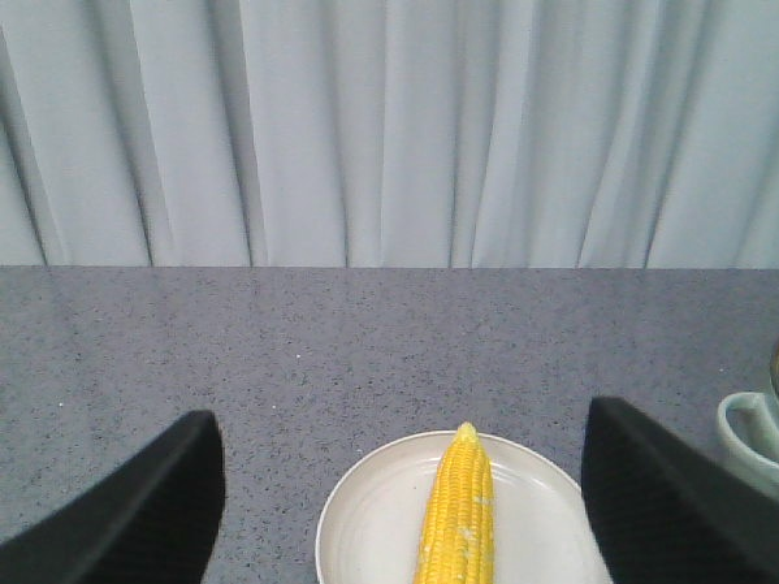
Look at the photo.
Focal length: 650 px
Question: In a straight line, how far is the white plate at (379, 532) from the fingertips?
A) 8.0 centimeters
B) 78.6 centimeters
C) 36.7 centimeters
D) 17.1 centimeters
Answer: C)

